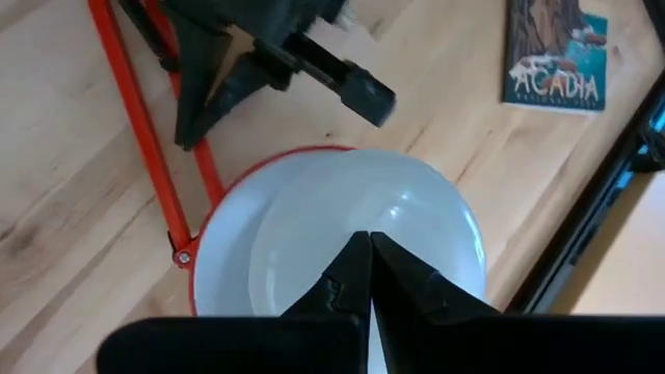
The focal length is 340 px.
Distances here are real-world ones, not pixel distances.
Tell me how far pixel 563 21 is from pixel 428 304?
0.438m

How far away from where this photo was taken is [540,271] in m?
0.395

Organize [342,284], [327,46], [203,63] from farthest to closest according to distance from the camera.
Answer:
1. [327,46]
2. [203,63]
3. [342,284]

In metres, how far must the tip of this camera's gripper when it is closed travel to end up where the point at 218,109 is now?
0.152

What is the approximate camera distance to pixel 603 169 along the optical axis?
1.415 ft

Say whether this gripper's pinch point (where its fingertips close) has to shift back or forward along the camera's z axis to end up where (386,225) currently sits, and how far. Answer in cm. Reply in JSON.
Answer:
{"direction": "forward", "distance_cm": 3.5}

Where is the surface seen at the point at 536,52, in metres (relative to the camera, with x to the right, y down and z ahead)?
(0.211, -0.147, 0.360)

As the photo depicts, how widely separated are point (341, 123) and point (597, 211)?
1.178 feet

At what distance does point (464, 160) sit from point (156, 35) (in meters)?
0.287

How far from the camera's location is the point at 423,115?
319 millimetres

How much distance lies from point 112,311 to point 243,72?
7.48 inches

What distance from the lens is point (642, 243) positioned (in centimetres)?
46.4

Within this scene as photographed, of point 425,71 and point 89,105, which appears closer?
point 89,105

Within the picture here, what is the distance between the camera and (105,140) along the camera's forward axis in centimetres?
22.4

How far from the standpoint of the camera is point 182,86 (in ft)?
0.677

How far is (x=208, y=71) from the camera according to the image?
20.1cm

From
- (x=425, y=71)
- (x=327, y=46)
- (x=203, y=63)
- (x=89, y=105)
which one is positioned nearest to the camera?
(x=203, y=63)

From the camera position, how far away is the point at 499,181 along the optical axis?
0.366 metres

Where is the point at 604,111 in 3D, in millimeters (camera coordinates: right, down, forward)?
(336, -99, 425)

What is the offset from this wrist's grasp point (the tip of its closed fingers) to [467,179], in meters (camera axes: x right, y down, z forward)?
(0.120, -0.029, 0.238)

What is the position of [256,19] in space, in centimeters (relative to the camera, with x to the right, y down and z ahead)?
(-3.4, -6.9, 13.6)

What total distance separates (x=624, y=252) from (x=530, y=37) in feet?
1.051

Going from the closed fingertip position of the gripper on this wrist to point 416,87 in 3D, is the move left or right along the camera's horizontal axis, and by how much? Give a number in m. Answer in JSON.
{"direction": "right", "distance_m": 0.060}

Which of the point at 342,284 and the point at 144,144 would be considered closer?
the point at 342,284

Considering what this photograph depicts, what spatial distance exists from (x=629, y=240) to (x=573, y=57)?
0.262 meters

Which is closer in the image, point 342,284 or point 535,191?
point 342,284

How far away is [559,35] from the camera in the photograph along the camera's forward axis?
0.371 metres
